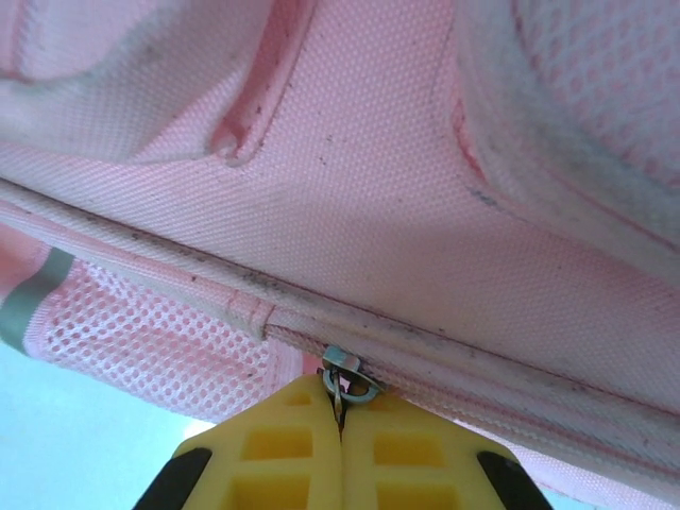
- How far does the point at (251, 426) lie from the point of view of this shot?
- The camera sees the point at (251, 426) at a depth of 7.0 centimeters.
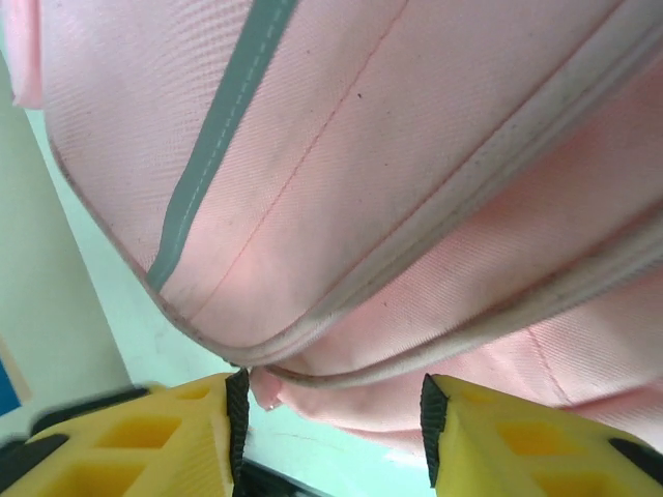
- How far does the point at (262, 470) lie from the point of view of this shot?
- The camera sees the point at (262, 470) at a depth of 41.8 centimeters.
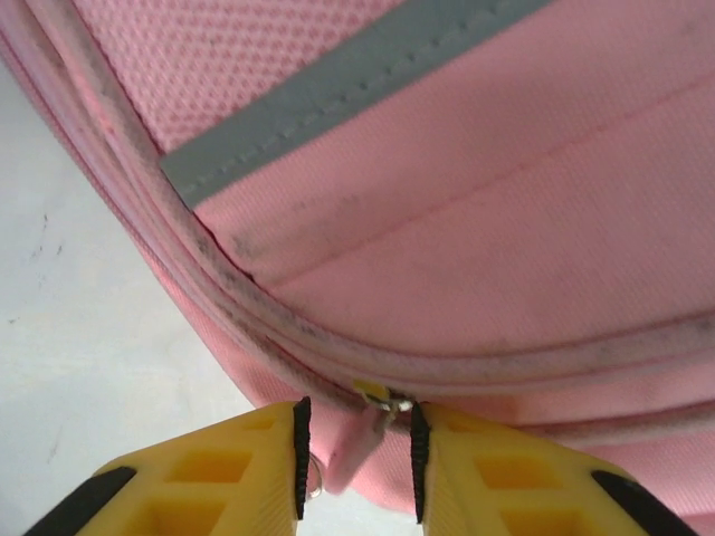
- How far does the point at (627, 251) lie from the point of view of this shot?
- The camera sees the point at (627, 251) at a depth of 6.8 centimeters.
